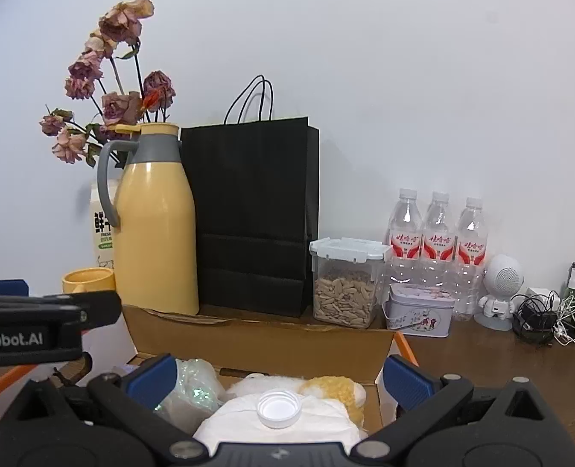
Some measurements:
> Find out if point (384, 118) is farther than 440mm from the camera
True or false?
True
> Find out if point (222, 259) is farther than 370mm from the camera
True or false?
True
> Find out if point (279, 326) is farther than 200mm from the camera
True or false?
True
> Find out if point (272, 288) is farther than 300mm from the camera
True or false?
True
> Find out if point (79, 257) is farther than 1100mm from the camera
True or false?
False
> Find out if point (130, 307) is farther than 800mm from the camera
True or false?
False
